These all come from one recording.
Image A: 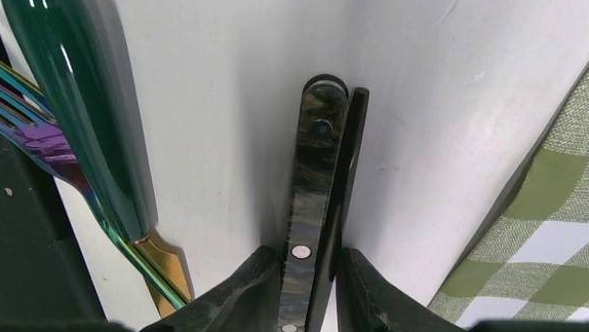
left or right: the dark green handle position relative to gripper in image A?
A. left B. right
A. left
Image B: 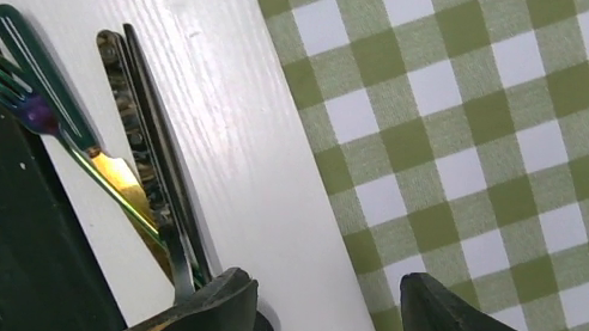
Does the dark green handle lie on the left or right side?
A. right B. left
B. left
